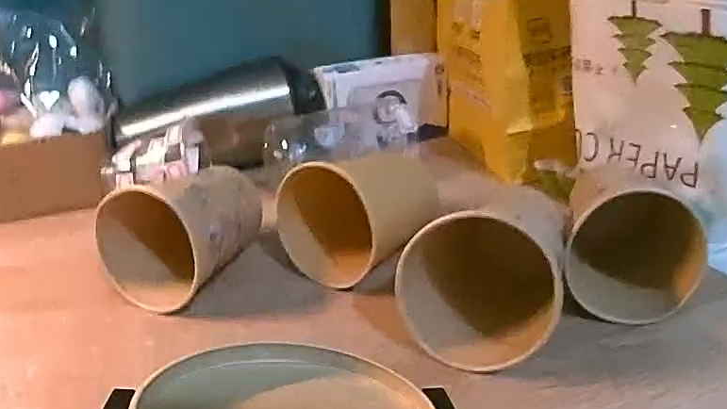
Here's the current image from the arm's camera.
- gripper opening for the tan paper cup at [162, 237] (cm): 9.4
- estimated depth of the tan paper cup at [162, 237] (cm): 33.1
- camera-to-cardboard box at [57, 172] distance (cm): 44.0
